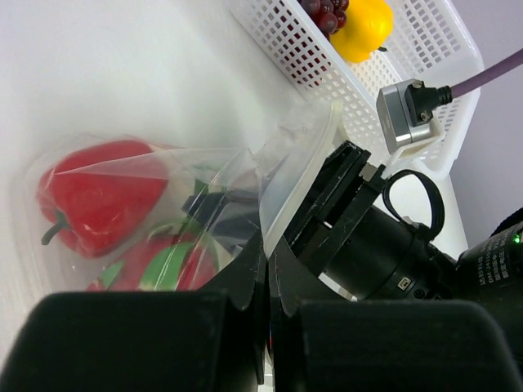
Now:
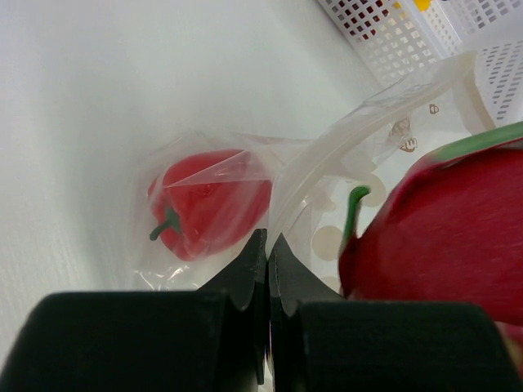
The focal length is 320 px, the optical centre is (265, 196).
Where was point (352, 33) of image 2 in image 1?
[299, 82]
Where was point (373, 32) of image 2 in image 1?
[316, 83]
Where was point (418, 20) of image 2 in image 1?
[348, 76]
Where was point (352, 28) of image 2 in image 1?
[298, 78]
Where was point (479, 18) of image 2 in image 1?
[417, 64]
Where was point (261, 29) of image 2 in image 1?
[214, 82]
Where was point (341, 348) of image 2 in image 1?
on the gripper
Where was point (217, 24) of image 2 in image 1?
[171, 79]
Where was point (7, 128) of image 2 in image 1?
out of view
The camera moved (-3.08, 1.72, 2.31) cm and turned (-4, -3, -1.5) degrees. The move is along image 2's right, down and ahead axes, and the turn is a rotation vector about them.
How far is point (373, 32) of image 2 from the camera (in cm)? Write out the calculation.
Match in image 1: (316, 83)
Lens distortion: small
Corrected for the turn = (316, 83) rotated by (4, 3, 1.5) degrees = (338, 58)
Shift in x = 338 - 373 = -35 px
Pixels from centre = 338 - 265 = 73 px
Depth = (focal length * move right - pixels from centre * move ahead) / shift = (320 * (-3.08) - 73 * 2.31) / (-35) = (-985.6 - 168.63) / (-35) = -1154.23 / (-35) = 33.0 cm
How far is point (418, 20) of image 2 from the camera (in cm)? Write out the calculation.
Match in image 1: (348, 76)
Lens distortion: small
Corrected for the turn = (348, 76) rotated by (4, 3, 1.5) degrees = (372, 50)
Shift in x = 372 - 418 = -46 px
Pixels from centre = 372 - 265 = 107 px
Depth = (focal length * move right - pixels from centre * move ahead) / shift = (320 * (-3.08) - 107 * 2.31) / (-46) = (-985.6 - 247.17) / (-46) = -1232.77 / (-46) = 26.8 cm
